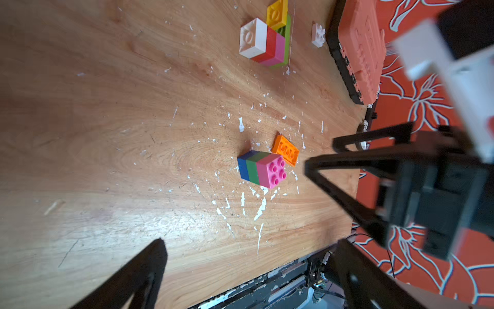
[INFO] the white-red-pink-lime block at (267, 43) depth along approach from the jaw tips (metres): 0.192
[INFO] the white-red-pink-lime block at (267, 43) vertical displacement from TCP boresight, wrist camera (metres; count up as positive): 0.102
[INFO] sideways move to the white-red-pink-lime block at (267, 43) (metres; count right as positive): 0.023
